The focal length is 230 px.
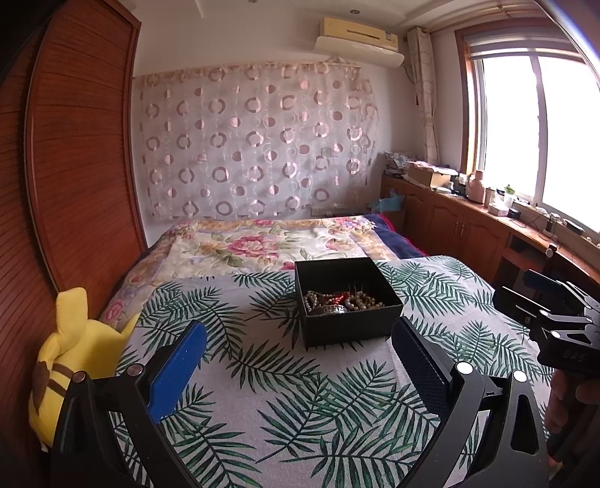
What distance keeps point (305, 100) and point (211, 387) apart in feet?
7.155

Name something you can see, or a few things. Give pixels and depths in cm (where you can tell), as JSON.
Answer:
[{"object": "leaf-print cloth", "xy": [263, 375], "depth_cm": 24.1}, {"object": "black box", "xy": [347, 300]}]

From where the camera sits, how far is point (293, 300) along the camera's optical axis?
0.367 meters

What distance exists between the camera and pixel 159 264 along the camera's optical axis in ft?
2.965

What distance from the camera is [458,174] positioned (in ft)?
5.053

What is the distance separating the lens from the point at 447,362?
0.218 ft

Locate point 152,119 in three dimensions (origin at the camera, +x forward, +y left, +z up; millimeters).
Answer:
(1517, 1346, 1239)

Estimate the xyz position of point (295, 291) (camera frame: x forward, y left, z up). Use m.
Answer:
(0.387, 0.007, -0.061)

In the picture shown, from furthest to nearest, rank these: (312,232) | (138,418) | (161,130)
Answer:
1. (161,130)
2. (312,232)
3. (138,418)

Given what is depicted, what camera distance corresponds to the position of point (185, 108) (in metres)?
1.561

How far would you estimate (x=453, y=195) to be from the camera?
1.434 meters

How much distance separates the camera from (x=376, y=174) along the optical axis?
2.187 m

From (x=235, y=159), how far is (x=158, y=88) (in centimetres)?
109.8

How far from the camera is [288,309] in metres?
0.348

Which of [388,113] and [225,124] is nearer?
[225,124]

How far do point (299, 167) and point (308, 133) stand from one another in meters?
0.334

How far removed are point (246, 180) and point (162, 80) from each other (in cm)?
135.4

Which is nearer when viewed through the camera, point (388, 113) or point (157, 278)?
point (157, 278)
